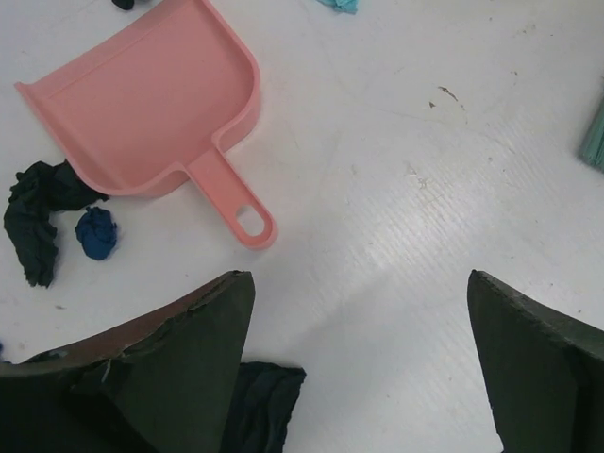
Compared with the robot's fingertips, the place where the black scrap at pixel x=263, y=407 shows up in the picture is lower.
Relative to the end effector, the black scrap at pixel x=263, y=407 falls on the left.
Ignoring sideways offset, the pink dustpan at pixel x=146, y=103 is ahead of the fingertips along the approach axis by 18.8 cm.
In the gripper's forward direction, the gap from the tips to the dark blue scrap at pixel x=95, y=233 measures 9.4 cm.
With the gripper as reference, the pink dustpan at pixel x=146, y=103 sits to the left.
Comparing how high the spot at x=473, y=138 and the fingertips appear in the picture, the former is higher.
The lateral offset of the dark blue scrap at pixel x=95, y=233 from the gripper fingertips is 18.1 cm left.
